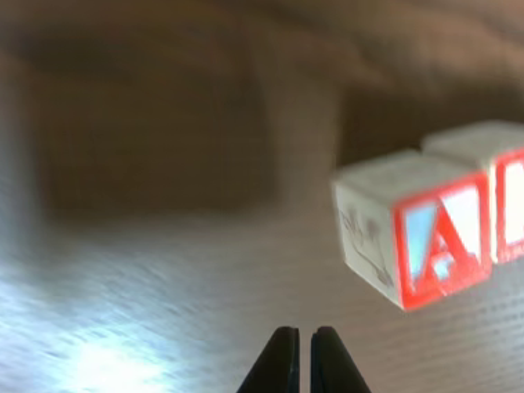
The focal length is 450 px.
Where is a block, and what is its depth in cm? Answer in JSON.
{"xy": [411, 197], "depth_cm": 10.5}
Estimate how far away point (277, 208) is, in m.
0.125
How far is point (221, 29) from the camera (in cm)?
10.8
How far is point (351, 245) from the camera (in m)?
0.129
